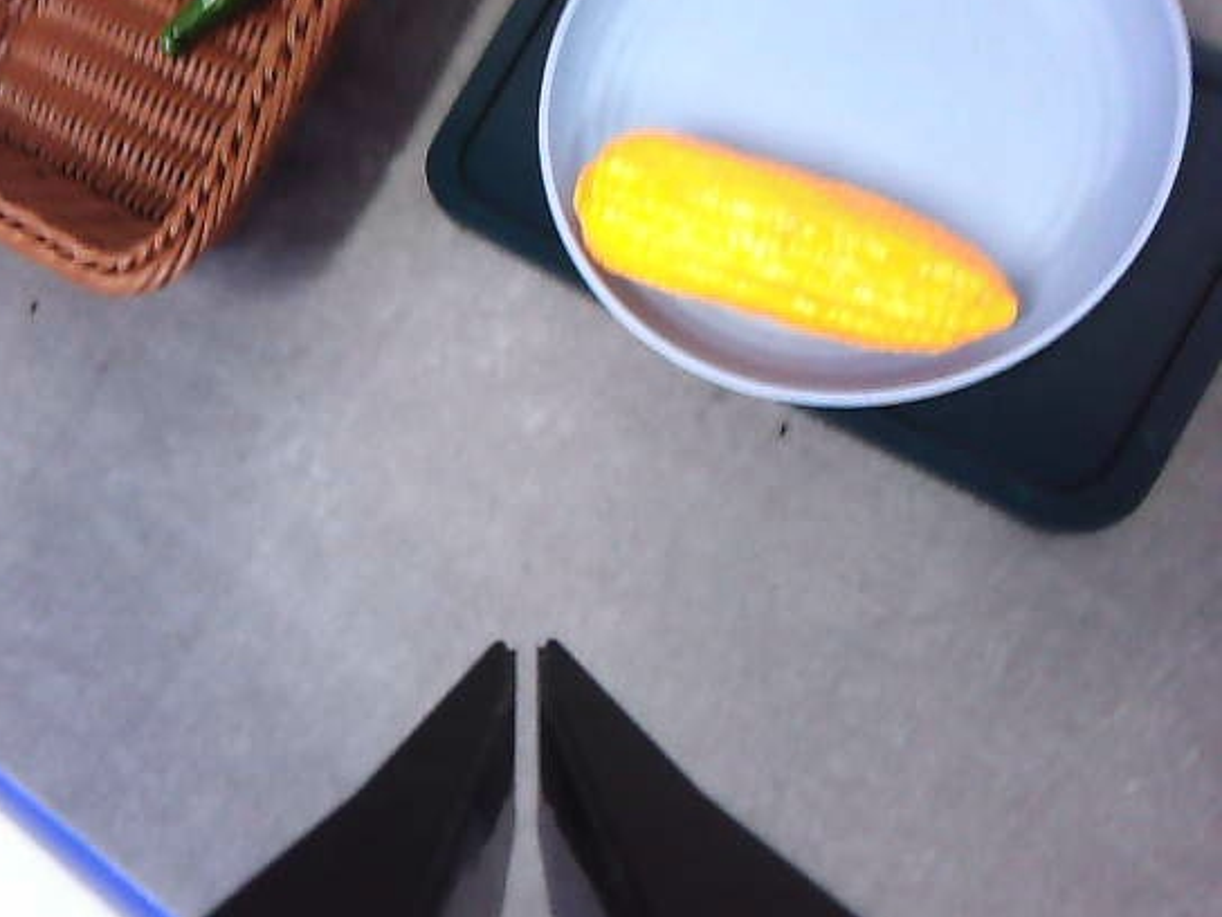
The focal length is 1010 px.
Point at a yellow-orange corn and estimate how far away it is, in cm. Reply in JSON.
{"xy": [686, 216], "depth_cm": 31.4}
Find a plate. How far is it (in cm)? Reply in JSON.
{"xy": [969, 55], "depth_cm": 34.3}
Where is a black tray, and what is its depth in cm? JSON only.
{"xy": [1065, 441], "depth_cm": 31.9}
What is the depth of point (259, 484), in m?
0.38
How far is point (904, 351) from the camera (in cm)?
31.2
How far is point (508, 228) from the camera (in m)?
0.37
